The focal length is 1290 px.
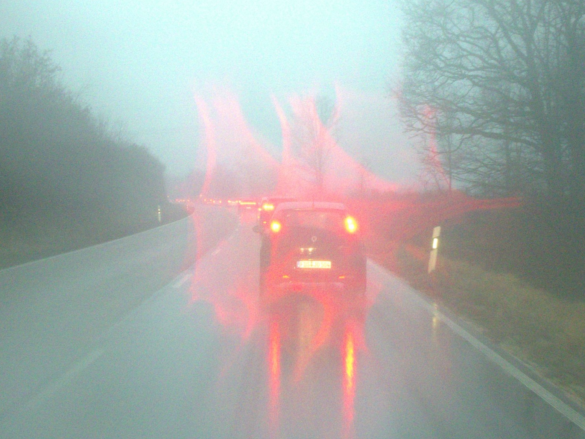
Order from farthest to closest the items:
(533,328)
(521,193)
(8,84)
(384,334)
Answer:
(8,84)
(521,193)
(384,334)
(533,328)

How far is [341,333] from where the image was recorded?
61.9ft

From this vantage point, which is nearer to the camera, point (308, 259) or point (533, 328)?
point (533, 328)

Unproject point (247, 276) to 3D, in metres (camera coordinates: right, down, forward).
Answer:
(-0.66, 0.83, 19.04)

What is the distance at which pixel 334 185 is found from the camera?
18830mm

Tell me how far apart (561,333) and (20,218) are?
3399cm

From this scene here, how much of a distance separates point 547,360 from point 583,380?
161 cm

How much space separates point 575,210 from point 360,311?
29.4 m

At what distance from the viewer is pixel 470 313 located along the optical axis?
54.9ft

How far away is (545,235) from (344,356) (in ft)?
98.3

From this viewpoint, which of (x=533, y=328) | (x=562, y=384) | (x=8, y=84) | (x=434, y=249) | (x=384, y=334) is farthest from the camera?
(x=8, y=84)

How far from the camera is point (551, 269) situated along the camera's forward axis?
45030mm

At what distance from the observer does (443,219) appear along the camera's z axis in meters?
24.6

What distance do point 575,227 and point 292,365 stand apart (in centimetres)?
2998

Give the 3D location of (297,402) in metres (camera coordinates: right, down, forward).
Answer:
(0.07, 2.65, 18.83)

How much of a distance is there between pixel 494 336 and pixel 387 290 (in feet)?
15.2

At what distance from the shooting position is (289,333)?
18912 mm

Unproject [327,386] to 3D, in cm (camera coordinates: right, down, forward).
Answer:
(51, 245, 1896)

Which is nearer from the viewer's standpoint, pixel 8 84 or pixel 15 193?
pixel 15 193

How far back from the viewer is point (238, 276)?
61.5 feet

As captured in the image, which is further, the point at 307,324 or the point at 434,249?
the point at 434,249

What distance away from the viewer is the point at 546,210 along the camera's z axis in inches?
1833

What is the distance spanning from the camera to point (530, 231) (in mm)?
47108
